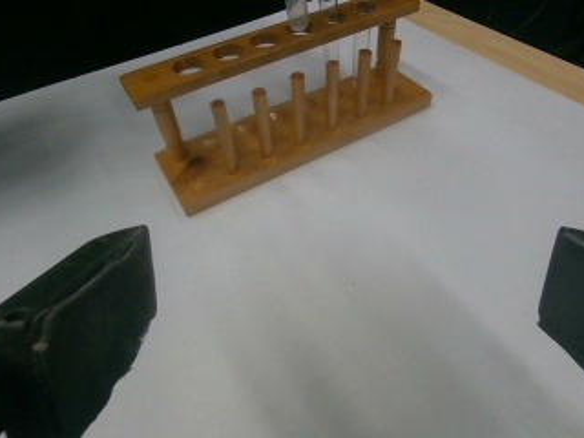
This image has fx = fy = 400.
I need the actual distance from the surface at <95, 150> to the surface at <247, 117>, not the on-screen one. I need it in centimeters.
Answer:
Close to 13.8 cm.
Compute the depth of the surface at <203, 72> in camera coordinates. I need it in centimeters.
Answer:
The camera is 26.6 cm from the surface at <203, 72>.
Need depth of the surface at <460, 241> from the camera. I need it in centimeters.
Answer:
The depth is 26.5 cm.
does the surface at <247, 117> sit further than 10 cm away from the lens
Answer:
Yes.
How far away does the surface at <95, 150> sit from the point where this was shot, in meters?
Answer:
Maybe 0.358 m.
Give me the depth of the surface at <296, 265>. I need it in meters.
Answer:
Around 0.263 m.
